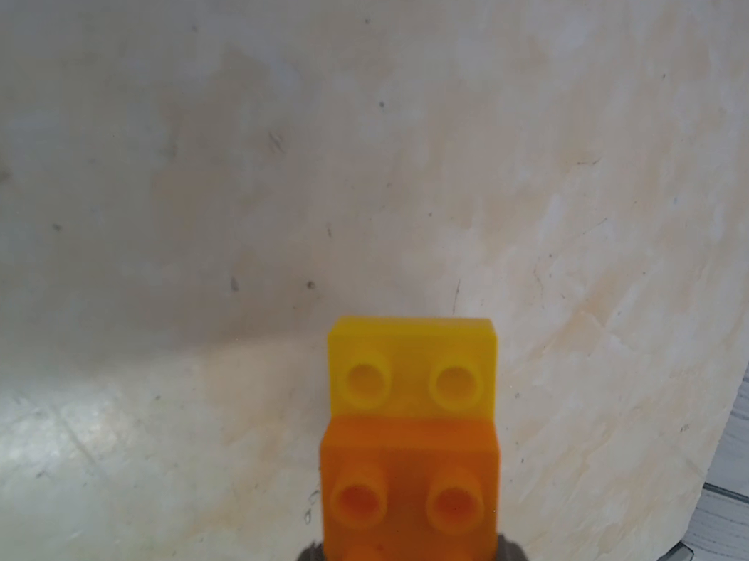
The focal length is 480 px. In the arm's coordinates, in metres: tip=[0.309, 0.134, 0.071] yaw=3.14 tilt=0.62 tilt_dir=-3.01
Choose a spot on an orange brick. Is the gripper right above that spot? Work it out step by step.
Orange brick: pixel (409, 480)
Going straight down, the gripper lands at: (416, 554)
Gap right in the picture ≈ -0.004 m
Gap up in the picture ≈ 0.023 m
Picture right, in the arm's axes = (cos(yaw), sin(yaw)) = (cos(3.14), sin(3.14)) = (-1.000, 0.002)
Picture up, in the arm's axes = (-sin(yaw), cos(yaw)) = (-0.002, -1.000)
Move = gap right × picture right + gap up × picture up = -0.004 × (-1.000, 0.002) + 0.023 × (-0.002, -1.000) = (0.004, -0.023) m
Goal = tip + move = (0.309, 0.134) + (0.004, -0.023) = (0.313, 0.111) m
Distance to move = √(0.004² + (-0.023)²) = 0.023 m
Lined up (within 0.02 m)? 0.023 ≥ 0.02, so no
